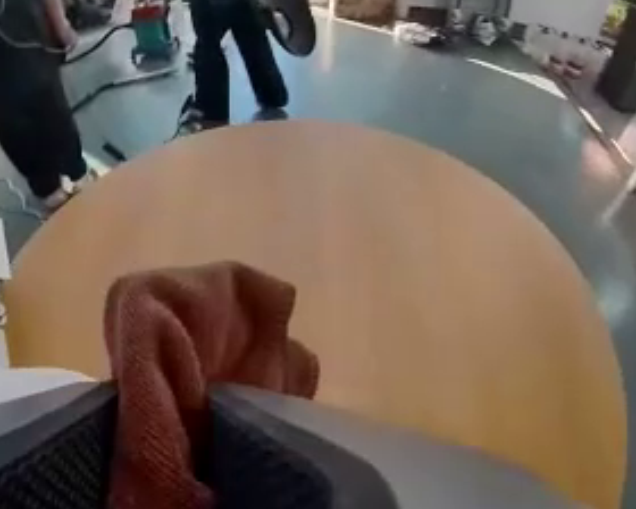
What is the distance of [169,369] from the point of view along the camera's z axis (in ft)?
0.307

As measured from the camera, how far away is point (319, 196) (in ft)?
1.893

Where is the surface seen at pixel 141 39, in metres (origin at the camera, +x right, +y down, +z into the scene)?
(-1.230, -1.688, 2.103)

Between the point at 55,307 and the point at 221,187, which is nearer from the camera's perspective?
the point at 55,307

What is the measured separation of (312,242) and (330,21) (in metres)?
3.127

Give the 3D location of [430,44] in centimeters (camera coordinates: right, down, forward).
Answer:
(105.8, -168.3, 276.0)

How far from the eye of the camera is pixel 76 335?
1.227 feet

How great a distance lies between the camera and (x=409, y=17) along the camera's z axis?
300.0 cm

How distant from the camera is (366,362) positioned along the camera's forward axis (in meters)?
0.436

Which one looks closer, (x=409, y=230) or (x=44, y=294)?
(x=44, y=294)

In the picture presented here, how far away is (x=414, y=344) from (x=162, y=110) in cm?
204.1

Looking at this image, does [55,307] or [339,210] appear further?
[339,210]

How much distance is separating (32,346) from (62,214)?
0.248 m

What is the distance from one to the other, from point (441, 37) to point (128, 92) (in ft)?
8.662

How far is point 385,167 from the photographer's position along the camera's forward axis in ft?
2.099

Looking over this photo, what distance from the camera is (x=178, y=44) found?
91.88 inches

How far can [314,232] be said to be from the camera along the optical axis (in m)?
0.534
